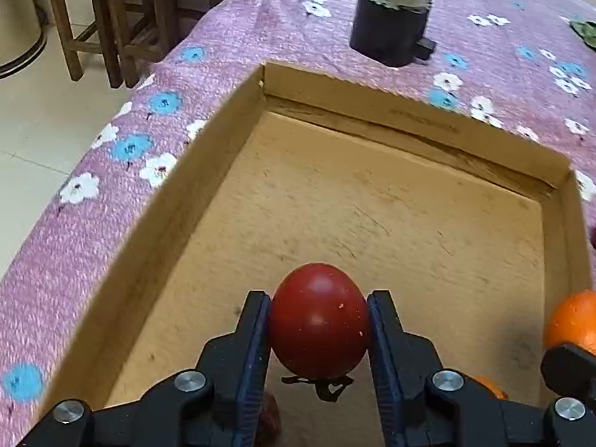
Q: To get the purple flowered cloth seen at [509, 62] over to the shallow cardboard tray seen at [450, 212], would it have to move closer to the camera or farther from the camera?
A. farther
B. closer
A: B.
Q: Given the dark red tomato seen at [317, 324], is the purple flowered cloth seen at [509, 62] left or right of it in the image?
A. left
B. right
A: B.
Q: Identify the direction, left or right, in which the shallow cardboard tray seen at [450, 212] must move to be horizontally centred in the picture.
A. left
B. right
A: A.
